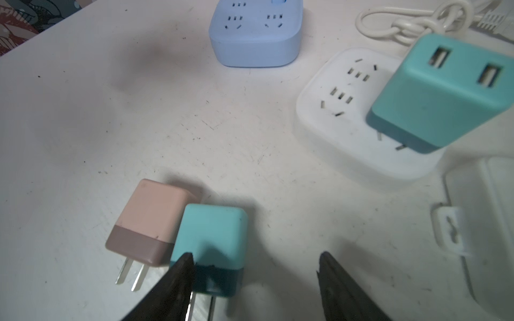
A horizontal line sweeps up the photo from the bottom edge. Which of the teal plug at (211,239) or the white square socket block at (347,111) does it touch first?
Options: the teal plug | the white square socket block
the teal plug

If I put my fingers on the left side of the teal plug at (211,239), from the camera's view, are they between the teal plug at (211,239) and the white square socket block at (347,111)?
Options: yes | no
no

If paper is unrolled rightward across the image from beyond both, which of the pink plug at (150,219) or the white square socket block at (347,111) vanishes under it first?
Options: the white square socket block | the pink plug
the pink plug

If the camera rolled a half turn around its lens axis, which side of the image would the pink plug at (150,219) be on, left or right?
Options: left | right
right

